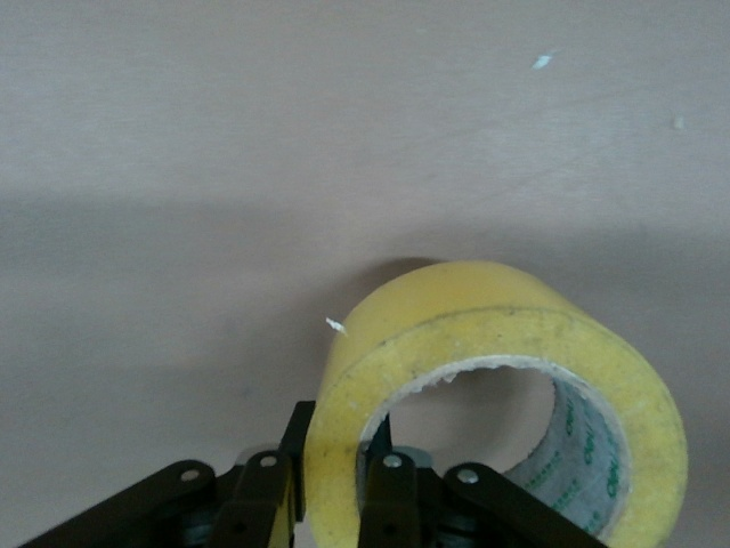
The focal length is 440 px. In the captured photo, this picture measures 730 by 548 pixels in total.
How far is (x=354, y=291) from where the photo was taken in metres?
0.19

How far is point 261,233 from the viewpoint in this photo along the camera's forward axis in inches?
7.10

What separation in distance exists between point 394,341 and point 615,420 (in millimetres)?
65

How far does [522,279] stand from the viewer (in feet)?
0.53

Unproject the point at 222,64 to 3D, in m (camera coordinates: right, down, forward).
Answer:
(-0.055, -0.081, 0.167)

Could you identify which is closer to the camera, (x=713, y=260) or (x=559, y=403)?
(x=559, y=403)

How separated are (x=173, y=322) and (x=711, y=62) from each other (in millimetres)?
248

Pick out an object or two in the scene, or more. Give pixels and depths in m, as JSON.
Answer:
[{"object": "tape", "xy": [502, 343], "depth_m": 0.114}]

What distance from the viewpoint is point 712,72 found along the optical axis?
7.18 inches

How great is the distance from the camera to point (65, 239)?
17.4 cm

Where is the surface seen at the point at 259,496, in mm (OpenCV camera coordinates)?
(-25, 49, 100)

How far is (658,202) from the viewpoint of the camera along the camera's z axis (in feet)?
0.63

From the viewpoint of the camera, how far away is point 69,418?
18.9 centimetres

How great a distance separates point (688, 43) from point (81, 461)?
12.30 inches

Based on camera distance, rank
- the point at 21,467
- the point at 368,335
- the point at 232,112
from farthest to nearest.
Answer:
the point at 21,467 > the point at 232,112 > the point at 368,335

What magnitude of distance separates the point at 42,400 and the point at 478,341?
0.19 meters

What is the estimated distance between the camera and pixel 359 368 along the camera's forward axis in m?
0.12

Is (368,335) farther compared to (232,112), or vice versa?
(232,112)
